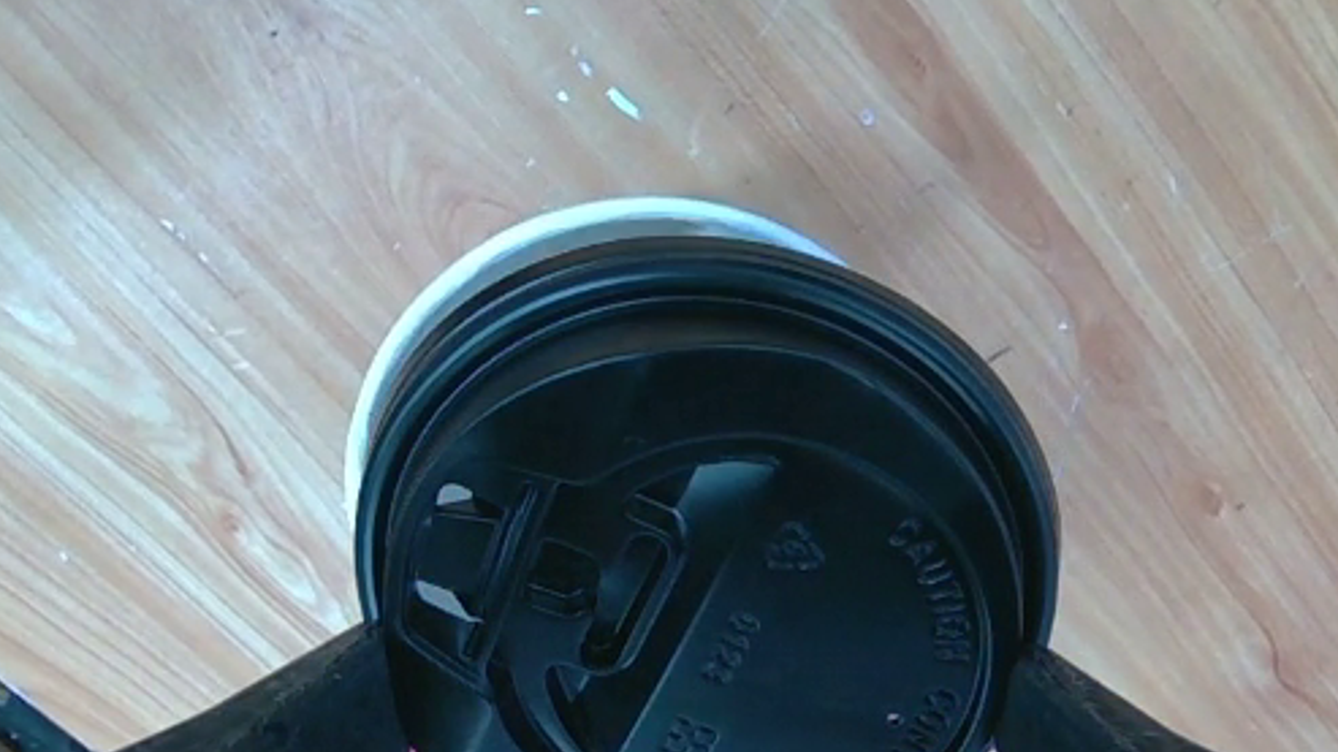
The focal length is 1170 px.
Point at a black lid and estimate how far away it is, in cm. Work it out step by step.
Position in the image: (706, 500)
Opposite edges: (362, 560), (1054, 560)
Apparent span = 1054 - 362 = 692 px
Real span ≈ 8.4 cm
Depth = focal length × real span / apparent span = 1170 × 8.4 / 692 = 14.2 cm
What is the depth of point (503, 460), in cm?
13.1
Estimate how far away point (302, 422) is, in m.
0.275
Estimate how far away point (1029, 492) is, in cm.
13.8
